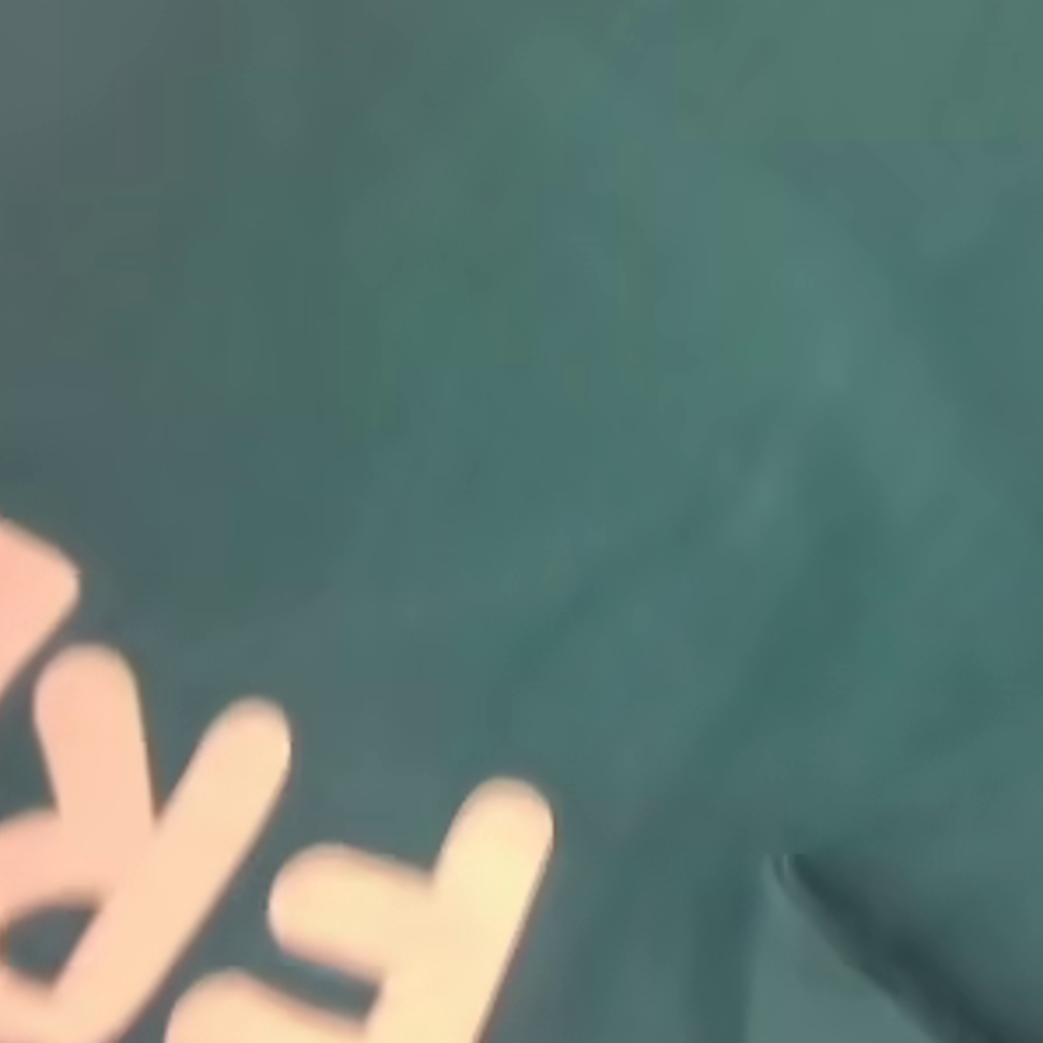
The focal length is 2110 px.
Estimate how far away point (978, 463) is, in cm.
31.3
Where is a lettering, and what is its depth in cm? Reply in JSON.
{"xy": [54, 827], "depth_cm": 27.1}
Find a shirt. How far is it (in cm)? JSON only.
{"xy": [824, 145], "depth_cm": 34.7}
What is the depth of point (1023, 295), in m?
0.332
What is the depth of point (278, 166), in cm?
33.5
